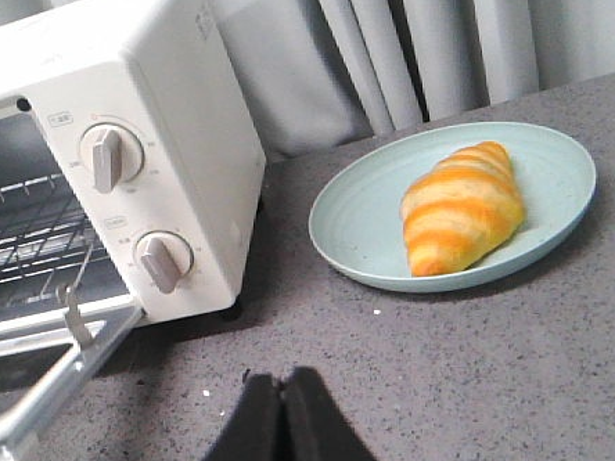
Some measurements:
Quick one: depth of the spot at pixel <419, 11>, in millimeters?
The range from the camera to the spot at pixel <419, 11> is 620 mm.
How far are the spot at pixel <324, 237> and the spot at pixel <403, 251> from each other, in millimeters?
The distance from the spot at pixel <324, 237> to the spot at pixel <403, 251> is 60 mm.
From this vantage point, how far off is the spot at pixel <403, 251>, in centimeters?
The spot at pixel <403, 251> is at a depth of 49.1 cm.
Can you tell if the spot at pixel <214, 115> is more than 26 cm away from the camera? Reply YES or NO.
YES
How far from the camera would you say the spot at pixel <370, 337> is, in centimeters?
The spot at pixel <370, 337> lies at roughly 43.5 cm from the camera.
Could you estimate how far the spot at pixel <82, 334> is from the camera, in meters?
The z-distance from the camera to the spot at pixel <82, 334> is 0.428 m.
